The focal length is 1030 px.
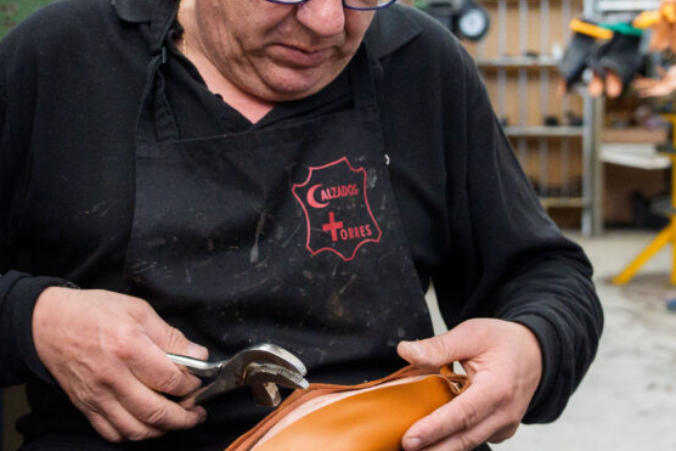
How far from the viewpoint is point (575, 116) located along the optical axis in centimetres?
712

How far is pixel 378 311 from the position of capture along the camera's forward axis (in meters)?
1.21

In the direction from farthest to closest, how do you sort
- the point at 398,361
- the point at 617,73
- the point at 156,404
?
the point at 617,73
the point at 398,361
the point at 156,404

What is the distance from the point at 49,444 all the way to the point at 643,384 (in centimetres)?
283

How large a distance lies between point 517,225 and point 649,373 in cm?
269

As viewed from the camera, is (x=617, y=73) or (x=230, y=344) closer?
(x=230, y=344)

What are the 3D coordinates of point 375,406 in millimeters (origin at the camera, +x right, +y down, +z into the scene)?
(38, 181, 1051)

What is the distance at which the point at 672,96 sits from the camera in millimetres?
4297

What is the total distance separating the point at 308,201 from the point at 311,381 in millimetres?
205

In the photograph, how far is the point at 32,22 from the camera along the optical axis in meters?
1.26

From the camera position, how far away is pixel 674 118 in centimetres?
532

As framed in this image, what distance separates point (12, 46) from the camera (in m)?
1.24

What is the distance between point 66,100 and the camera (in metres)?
1.23

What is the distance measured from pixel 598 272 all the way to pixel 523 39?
2.05 m

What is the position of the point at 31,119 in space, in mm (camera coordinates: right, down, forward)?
(-366, -127, 1235)

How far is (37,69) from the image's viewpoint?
1.23 meters

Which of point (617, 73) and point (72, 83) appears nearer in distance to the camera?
point (72, 83)

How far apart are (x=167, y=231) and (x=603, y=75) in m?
3.90

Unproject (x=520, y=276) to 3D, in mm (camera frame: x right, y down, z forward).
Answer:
(229, 63, 1287)

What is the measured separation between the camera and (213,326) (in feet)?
3.85

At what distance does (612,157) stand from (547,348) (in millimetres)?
6029

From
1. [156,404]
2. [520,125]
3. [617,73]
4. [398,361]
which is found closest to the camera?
[156,404]
